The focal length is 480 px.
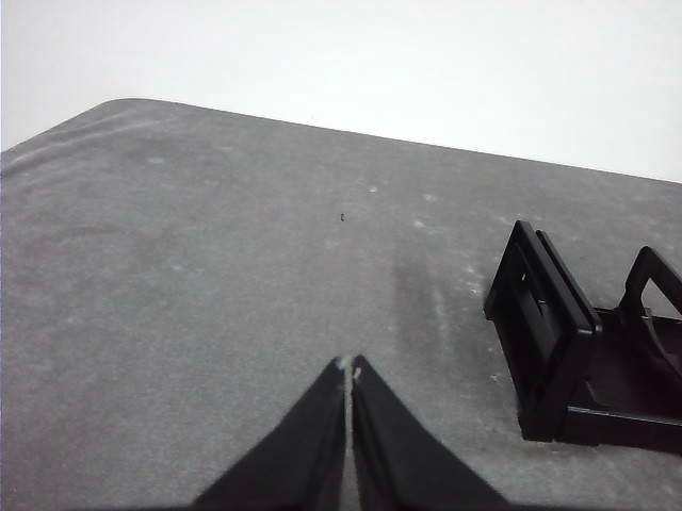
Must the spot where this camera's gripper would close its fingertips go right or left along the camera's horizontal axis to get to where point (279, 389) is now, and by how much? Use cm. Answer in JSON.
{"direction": "left", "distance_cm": 4.1}

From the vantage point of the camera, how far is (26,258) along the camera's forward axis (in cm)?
35.0

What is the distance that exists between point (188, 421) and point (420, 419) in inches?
4.92

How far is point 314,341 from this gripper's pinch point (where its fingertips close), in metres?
0.195

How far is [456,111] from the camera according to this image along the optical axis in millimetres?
689

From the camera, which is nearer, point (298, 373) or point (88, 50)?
point (298, 373)

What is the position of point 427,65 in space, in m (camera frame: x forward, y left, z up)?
(0.661, -0.107, 0.260)

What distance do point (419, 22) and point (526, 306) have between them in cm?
47.0

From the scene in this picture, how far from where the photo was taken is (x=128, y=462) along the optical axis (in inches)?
8.90

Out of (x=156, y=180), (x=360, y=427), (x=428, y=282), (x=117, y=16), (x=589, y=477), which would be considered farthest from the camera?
(x=117, y=16)

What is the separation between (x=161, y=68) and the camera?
694mm

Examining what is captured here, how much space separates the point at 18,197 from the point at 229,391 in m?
0.298

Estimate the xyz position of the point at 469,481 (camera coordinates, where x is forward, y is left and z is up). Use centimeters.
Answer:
(7.1, -1.8, -3.3)

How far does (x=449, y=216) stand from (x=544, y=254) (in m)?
0.225

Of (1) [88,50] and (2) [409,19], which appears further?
(1) [88,50]

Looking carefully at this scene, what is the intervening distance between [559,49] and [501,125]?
11.7cm

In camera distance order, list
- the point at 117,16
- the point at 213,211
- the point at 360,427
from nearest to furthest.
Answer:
1. the point at 360,427
2. the point at 213,211
3. the point at 117,16

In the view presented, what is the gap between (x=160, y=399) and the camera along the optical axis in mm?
259

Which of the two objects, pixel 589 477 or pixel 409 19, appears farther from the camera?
pixel 409 19

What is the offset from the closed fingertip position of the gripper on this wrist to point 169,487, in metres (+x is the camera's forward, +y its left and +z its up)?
(0.096, 0.082, -0.075)

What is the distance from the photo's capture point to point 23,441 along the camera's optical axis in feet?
0.748

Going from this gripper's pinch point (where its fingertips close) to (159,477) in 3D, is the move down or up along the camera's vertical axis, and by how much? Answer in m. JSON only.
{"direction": "down", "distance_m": 0.072}

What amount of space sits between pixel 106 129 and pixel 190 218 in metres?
0.256

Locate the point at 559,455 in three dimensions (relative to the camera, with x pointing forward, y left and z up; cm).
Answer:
(26.4, -11.5, -10.8)

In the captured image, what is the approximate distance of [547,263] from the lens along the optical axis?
0.283m

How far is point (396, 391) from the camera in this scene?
0.288 meters

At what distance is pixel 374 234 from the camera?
455 millimetres
